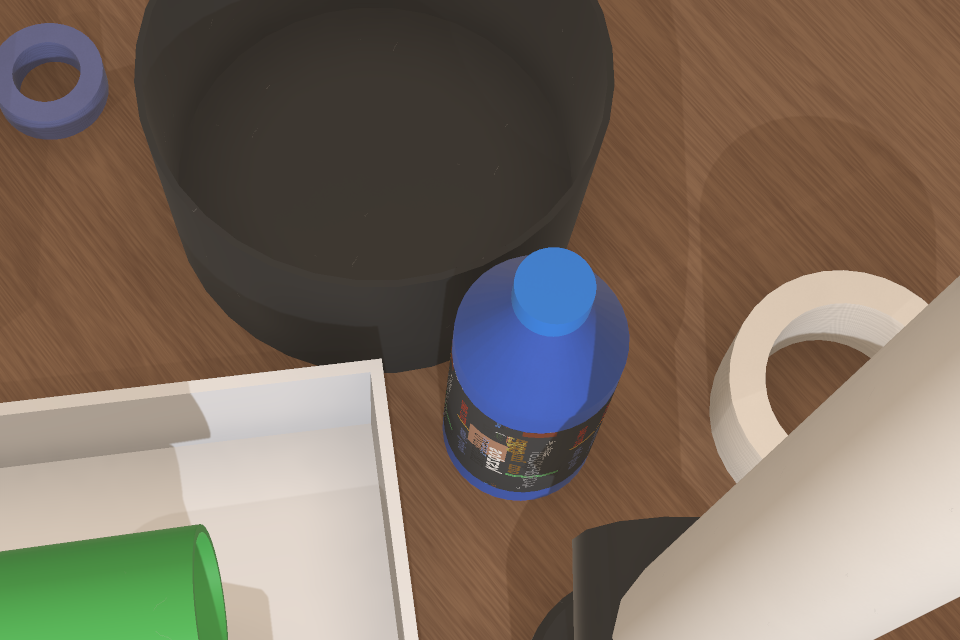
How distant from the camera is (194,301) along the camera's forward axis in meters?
0.796

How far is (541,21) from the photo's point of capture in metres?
0.795

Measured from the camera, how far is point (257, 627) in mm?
742

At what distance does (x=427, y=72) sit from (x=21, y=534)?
0.292m

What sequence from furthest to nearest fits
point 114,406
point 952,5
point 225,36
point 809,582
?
point 952,5 → point 225,36 → point 114,406 → point 809,582

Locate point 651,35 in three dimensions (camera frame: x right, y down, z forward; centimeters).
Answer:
(8.6, -14.3, 86.0)

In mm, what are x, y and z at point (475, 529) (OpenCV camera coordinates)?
(-2, 94, 765)

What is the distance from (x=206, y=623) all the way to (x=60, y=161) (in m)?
0.257

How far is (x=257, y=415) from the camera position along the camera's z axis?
742 millimetres

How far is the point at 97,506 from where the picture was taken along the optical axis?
2.481ft

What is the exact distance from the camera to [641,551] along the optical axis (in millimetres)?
604

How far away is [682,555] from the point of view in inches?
20.35

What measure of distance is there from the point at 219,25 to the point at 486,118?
135mm

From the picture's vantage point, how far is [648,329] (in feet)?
2.637

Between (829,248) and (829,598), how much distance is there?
1.392 ft

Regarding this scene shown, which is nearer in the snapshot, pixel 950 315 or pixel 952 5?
pixel 950 315

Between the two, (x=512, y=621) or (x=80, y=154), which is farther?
(x=80, y=154)
